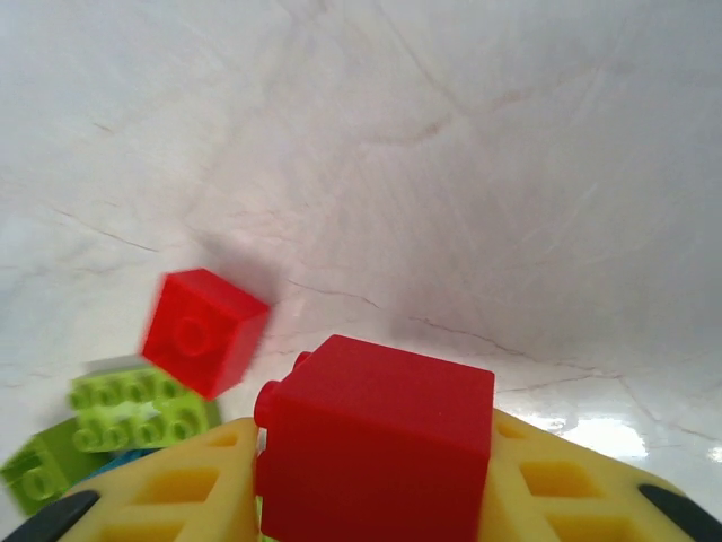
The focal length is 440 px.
[request] Depth-wise, how much farther is the surface at column 595, row 211 than the red lego located at column 378, row 435, in cm?
[reply] 5.6 cm
[request] what is distance of the surface at column 587, row 461 to the camera
Use cm.
[reply] 6.8 cm
[request] 20 cm: is the surface at column 485, row 120 farther than that from the camera?
[reply] No
[request] Tell me if the surface at column 67, row 404 is nearer to the camera than 10 cm.
[reply] No
[request] What is the distance between the camera and the surface at column 348, row 113, in cm?
[reply] 14.0 cm
[request] Estimate the distance that separates the red lego located at column 378, row 435 and the surface at column 485, row 120. Use cm.
[reply] 9.8 cm
